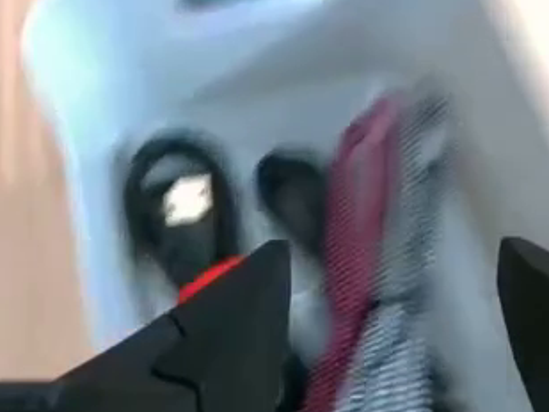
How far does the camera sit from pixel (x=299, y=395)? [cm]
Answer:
18.6 cm
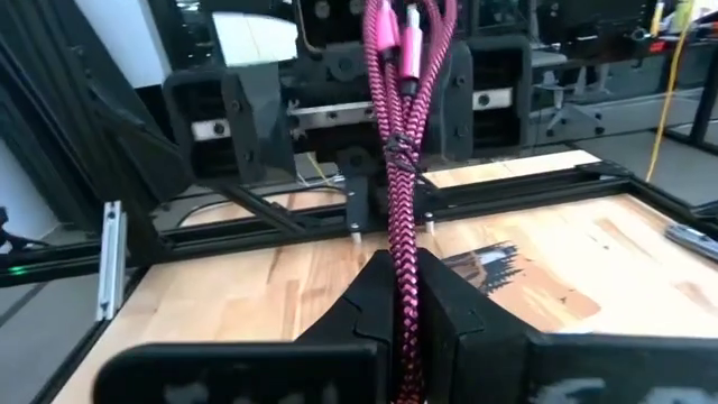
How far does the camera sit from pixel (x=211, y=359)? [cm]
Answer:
3.5 cm
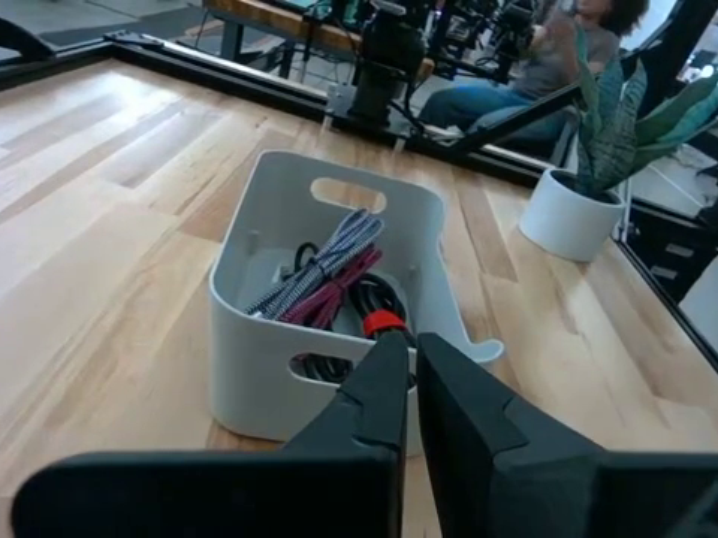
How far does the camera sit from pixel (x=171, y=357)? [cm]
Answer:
27.4 cm
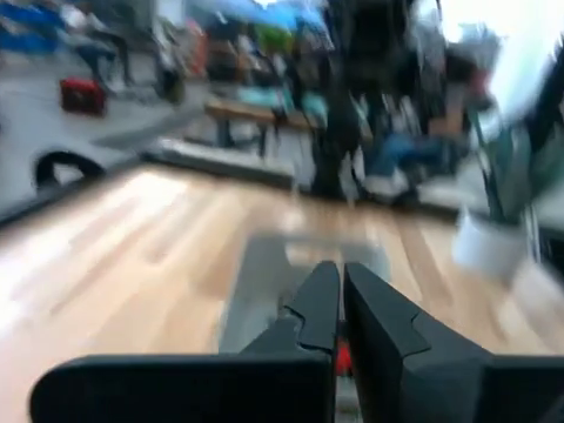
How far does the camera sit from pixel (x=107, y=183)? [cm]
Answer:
65.6 cm
